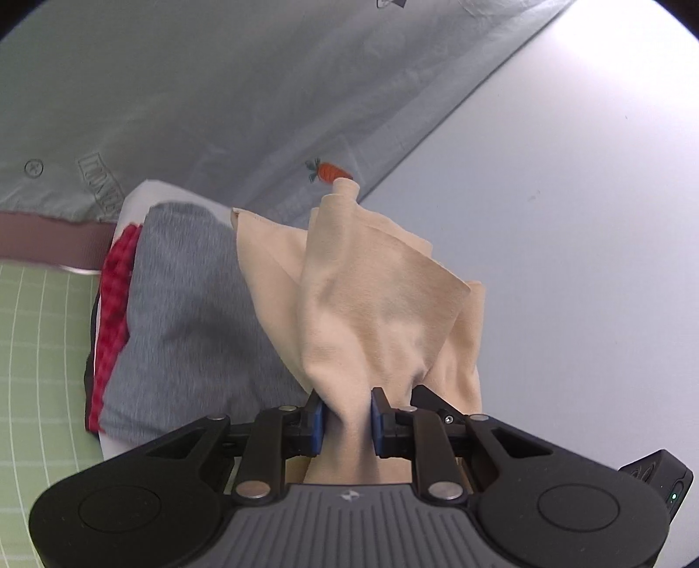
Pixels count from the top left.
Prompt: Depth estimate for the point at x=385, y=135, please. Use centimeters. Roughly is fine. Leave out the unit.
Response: 39

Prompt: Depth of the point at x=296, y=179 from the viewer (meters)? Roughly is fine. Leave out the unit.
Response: 0.42

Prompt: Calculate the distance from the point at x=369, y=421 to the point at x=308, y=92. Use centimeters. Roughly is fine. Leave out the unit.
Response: 36

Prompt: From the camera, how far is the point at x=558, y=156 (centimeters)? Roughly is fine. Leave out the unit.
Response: 29

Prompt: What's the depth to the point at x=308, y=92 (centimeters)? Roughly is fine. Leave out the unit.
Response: 32

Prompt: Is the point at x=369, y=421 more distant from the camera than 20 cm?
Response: no

